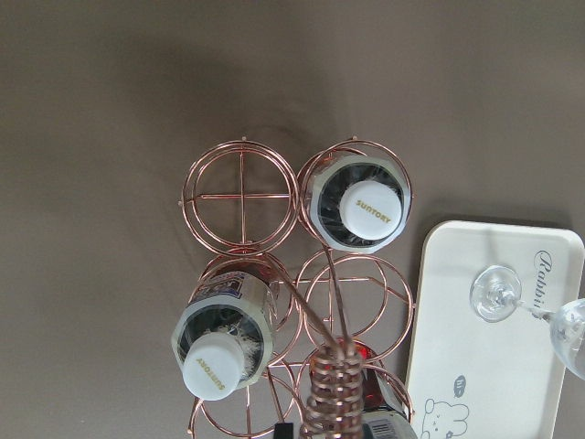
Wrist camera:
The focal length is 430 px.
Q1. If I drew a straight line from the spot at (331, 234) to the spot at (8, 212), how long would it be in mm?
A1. About 300 mm

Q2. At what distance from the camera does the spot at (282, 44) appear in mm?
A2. About 420 mm

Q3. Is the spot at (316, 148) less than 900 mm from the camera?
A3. Yes

